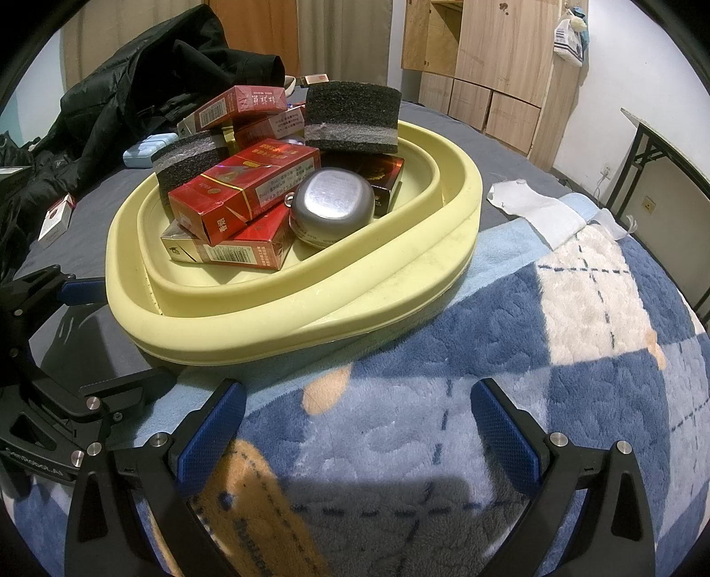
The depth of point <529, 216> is 6.5 in.
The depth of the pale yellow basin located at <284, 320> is 3.5 in.
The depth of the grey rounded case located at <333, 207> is 5.2 in.
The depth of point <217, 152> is 6.6 in.
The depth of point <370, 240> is 4.8 in.
